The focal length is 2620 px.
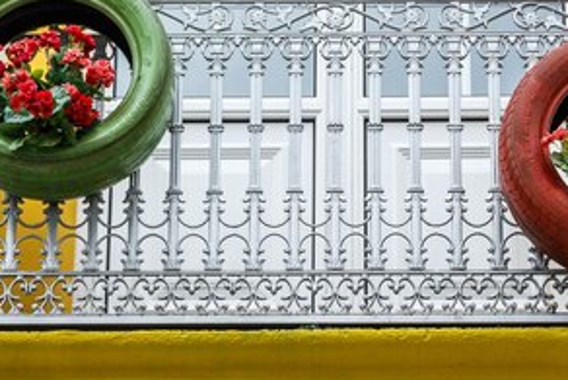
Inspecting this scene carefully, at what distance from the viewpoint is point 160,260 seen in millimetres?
9853

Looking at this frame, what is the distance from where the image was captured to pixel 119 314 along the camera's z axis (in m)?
9.29

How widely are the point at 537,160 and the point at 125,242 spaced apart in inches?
60.7

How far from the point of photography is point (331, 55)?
9.79m

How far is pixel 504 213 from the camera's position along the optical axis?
9.63 m

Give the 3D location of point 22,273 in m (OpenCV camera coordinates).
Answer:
(-0.94, 0.30, 9.40)

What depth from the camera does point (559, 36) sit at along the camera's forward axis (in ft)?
31.9

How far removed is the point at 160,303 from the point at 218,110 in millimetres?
777

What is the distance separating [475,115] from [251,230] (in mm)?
1375

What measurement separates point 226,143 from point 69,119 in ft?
4.53

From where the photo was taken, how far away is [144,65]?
30.7ft

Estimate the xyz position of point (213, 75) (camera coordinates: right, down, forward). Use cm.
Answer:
(-26, -43, 973)

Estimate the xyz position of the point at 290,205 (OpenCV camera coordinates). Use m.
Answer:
(0.02, 0.06, 9.55)

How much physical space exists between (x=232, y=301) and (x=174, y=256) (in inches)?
15.0

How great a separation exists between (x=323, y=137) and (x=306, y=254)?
78cm

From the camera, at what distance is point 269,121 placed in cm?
1044

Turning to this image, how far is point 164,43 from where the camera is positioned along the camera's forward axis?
30.8ft

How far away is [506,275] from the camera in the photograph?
9.33 meters
